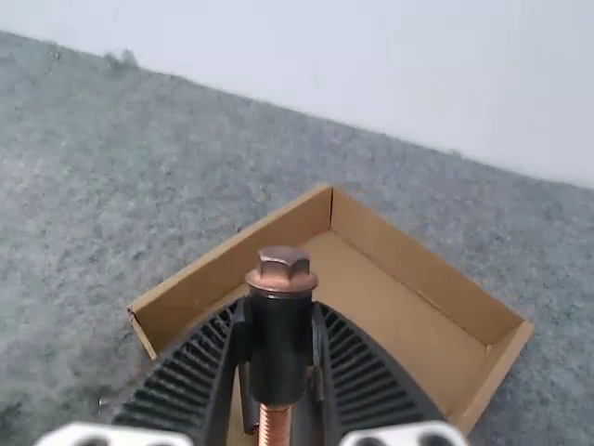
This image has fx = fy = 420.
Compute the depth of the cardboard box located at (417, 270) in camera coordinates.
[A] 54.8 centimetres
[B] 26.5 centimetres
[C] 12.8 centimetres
B
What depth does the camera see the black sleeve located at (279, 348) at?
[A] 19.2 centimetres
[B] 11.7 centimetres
B
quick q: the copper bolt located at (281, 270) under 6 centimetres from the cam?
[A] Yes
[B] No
B
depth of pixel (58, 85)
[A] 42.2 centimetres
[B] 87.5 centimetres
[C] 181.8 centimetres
A
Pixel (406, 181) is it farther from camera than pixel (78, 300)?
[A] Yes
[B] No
A
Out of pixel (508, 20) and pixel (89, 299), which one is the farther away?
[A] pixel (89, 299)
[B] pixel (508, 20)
B
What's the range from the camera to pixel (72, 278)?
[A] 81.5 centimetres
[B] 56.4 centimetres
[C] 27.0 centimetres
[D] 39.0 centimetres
C
